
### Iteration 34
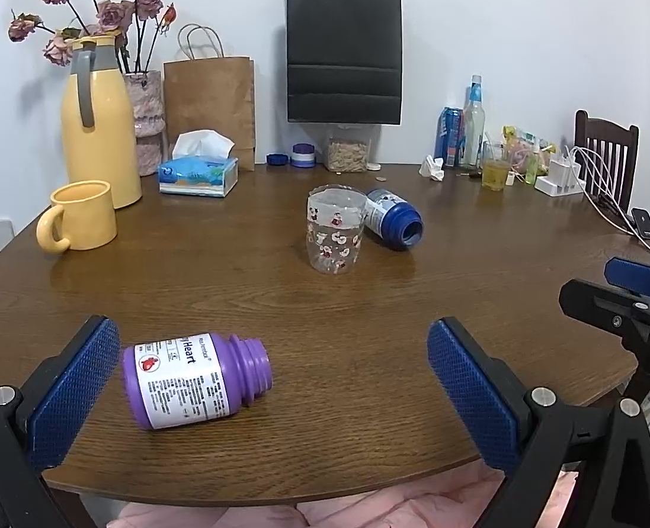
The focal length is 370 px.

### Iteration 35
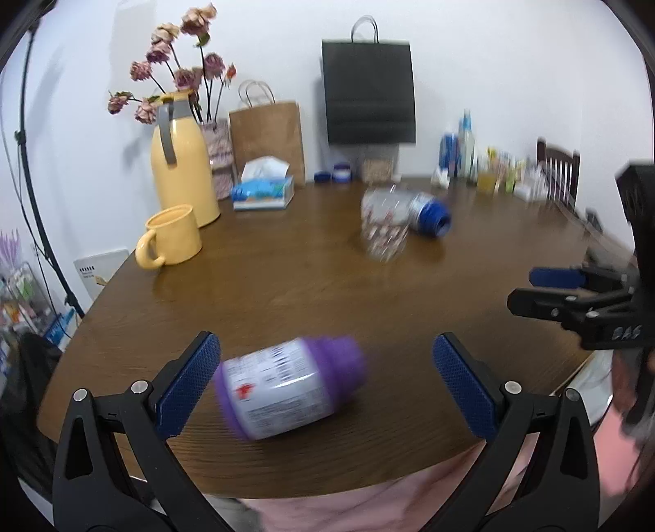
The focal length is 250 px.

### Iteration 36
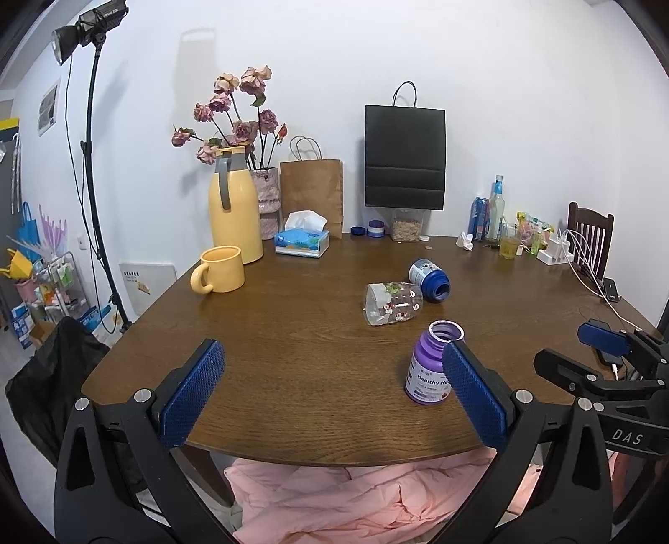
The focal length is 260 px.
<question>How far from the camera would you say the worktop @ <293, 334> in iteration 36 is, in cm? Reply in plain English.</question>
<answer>The worktop @ <293, 334> in iteration 36 has a depth from the camera of 40.5cm.</answer>
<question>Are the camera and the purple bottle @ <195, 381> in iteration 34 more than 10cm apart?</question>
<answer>Yes.</answer>
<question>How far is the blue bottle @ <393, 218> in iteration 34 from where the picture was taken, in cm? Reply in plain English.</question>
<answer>The z-distance from the camera to the blue bottle @ <393, 218> in iteration 34 is 48.3cm.</answer>
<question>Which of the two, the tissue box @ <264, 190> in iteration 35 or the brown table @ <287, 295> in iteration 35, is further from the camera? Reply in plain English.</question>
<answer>Of the tissue box @ <264, 190> in iteration 35 and the brown table @ <287, 295> in iteration 35, the camera is farther from the tissue box.</answer>
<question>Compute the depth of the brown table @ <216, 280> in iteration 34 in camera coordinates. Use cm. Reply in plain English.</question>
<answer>Measured from the camera, the brown table @ <216, 280> in iteration 34 is 40.6cm away.</answer>
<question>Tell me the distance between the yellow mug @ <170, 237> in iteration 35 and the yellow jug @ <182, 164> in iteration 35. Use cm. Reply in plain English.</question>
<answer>Measured point to point, the yellow mug @ <170, 237> in iteration 35 and the yellow jug @ <182, 164> in iteration 35 are 17.5cm apart.</answer>
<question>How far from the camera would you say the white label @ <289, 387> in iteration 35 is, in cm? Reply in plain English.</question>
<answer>The distance from the camera to the white label @ <289, 387> in iteration 35 comes out to 12.7cm.</answer>
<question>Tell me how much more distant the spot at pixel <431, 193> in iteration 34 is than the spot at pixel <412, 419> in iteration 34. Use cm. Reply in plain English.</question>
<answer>Measured from the camera, the spot at pixel <431, 193> in iteration 34 sits behind the spot at pixel <412, 419> in iteration 34 by 47.8cm.</answer>
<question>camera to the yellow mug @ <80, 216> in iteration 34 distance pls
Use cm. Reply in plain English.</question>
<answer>The yellow mug @ <80, 216> in iteration 34 lies at roughly 40.1cm from the camera.</answer>
